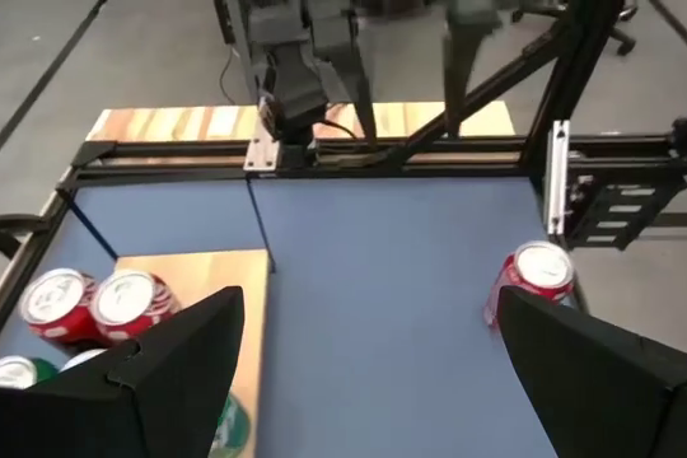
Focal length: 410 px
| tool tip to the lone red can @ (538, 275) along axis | 0.26 meters. |
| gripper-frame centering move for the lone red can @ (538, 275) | Right 0.19 meters, down 0.12 meters. |
